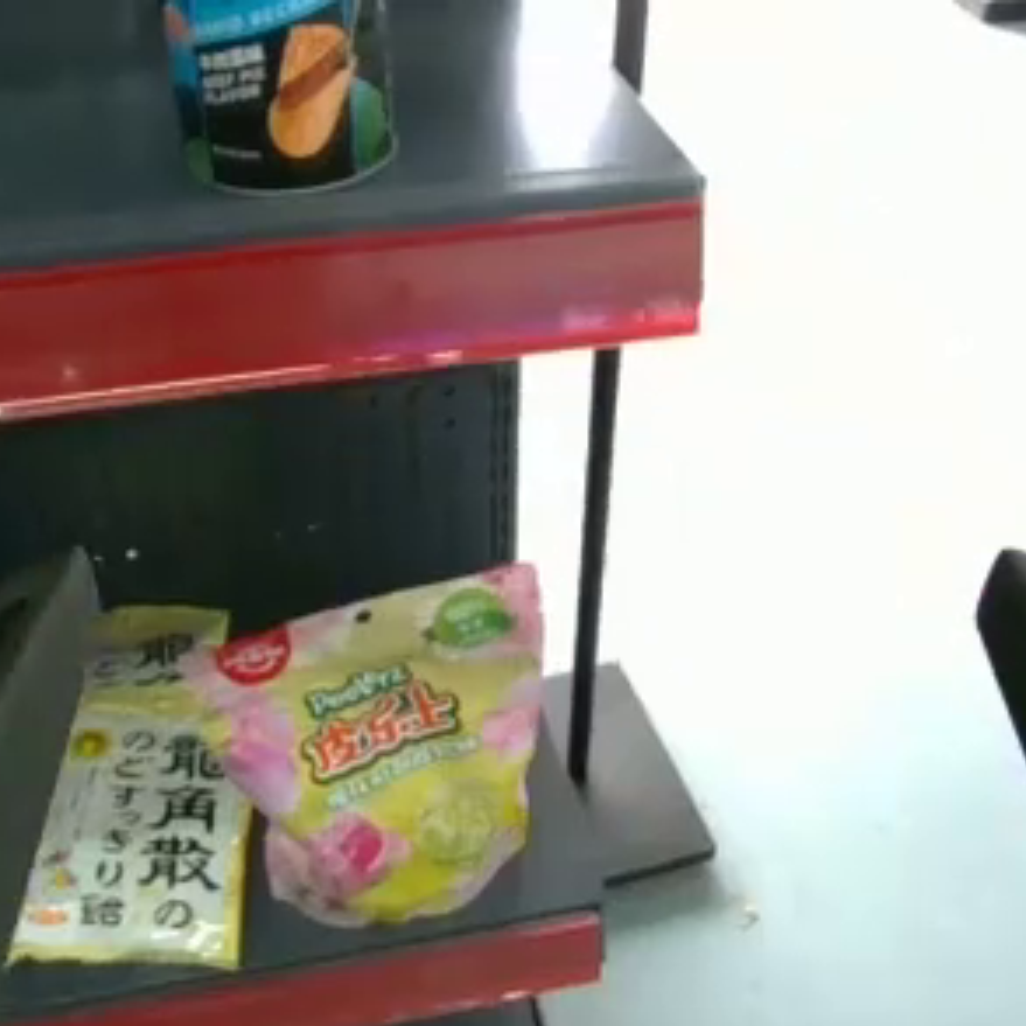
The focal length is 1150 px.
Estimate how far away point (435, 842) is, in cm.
61.6
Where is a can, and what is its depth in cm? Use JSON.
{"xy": [281, 57], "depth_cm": 31.5}
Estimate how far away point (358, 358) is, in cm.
33.8
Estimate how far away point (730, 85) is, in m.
2.654
